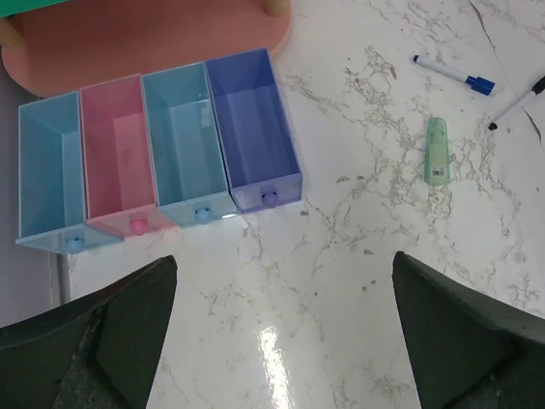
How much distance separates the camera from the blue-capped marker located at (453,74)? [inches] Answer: 18.6 in
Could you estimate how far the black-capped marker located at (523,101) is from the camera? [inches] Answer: 17.8 in
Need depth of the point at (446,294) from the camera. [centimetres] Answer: 9.7 cm
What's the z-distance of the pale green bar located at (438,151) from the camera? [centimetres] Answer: 43.6 cm
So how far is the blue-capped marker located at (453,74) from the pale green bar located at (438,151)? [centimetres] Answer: 11.4 cm
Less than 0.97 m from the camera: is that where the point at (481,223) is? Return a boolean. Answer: True
